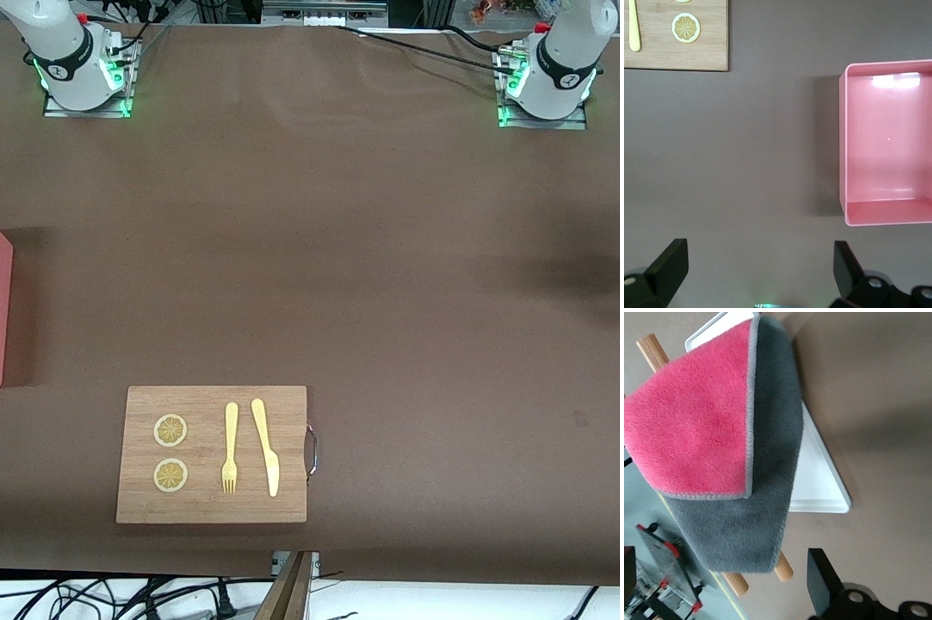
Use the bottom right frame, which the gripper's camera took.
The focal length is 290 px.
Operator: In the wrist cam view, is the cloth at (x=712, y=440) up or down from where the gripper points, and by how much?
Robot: 0.059m up
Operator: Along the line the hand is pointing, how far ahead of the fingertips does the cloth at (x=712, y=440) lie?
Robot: 0.063m
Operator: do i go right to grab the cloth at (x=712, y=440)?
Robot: No
